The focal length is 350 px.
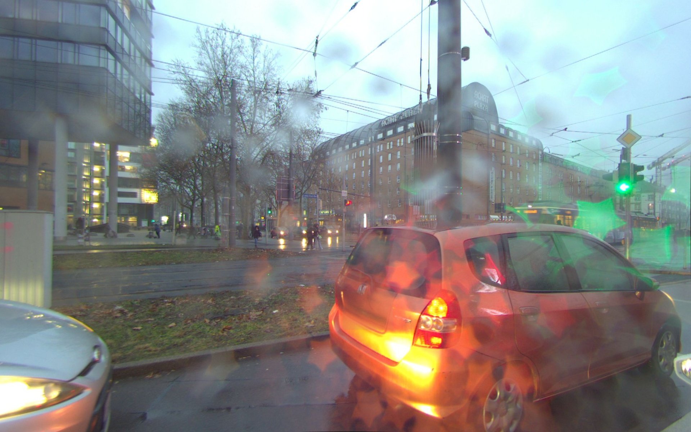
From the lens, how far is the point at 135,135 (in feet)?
121

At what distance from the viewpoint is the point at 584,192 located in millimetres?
10912

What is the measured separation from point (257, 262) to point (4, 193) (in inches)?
2386

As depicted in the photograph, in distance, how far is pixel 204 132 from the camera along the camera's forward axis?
33.0 metres

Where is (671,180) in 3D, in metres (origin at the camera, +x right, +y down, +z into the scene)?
(8.91, -1.00, 9.77)

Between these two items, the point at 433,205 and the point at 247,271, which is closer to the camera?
the point at 433,205

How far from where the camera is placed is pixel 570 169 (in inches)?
435

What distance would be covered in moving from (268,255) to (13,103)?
27141 millimetres

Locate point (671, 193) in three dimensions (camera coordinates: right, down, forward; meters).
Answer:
(8.89, -0.67, 9.74)

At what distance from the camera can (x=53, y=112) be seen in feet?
95.1

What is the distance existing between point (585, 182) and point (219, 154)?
1120 inches

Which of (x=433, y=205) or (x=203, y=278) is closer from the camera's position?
(x=433, y=205)

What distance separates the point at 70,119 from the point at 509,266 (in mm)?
38961

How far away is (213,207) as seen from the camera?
47635mm

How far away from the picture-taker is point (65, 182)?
29.2 metres

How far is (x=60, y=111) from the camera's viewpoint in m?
28.8

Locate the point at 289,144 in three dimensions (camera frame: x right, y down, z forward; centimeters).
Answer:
(-632, -771, 3840)

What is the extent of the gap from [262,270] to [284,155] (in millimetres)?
27163

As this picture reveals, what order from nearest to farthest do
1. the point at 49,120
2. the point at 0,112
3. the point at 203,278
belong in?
the point at 203,278
the point at 0,112
the point at 49,120

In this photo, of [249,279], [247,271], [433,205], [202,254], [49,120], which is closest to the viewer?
[433,205]

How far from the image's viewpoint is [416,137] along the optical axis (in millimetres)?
6447

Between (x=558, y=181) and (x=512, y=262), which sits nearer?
(x=512, y=262)

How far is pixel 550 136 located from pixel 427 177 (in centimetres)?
724
